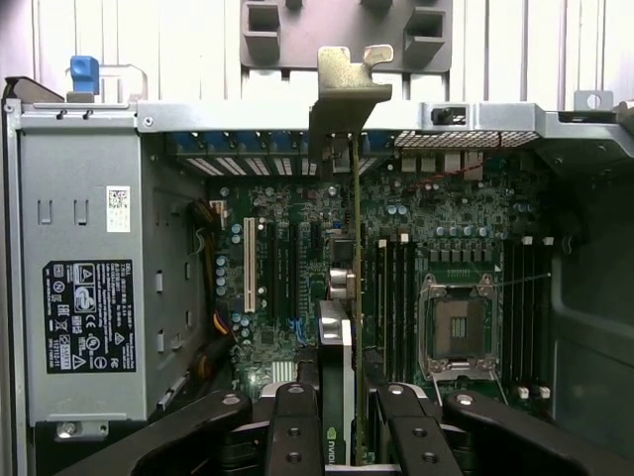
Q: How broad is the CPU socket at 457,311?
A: 77 millimetres
